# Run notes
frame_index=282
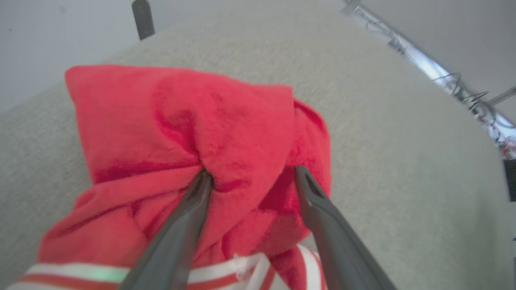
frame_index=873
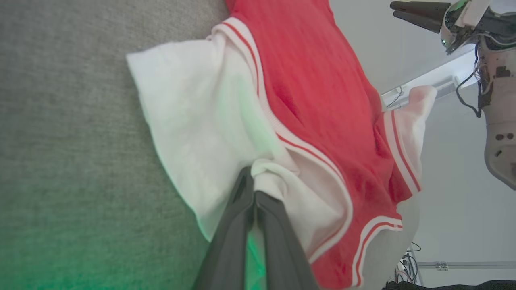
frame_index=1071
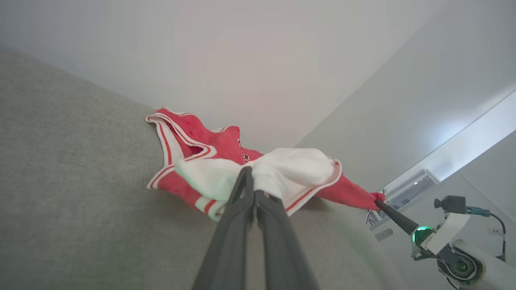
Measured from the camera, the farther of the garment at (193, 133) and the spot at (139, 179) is the garment at (193, 133).
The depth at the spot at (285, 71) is 0.51 metres.
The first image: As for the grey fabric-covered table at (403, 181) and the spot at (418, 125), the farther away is the spot at (418, 125).
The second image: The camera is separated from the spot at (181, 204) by 0.08 metres.
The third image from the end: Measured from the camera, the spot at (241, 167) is 0.09 metres away.
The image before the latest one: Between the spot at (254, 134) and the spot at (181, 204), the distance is 0.04 metres.
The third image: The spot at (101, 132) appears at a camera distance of 0.21 metres.
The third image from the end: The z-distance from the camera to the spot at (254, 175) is 0.09 metres.
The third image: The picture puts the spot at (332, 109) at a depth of 0.64 metres.
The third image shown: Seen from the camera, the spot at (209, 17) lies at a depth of 0.38 metres.
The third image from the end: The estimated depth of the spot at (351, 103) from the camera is 0.20 metres.
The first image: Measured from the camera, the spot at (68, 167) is 0.12 metres away.
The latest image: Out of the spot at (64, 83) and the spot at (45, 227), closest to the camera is the spot at (45, 227).
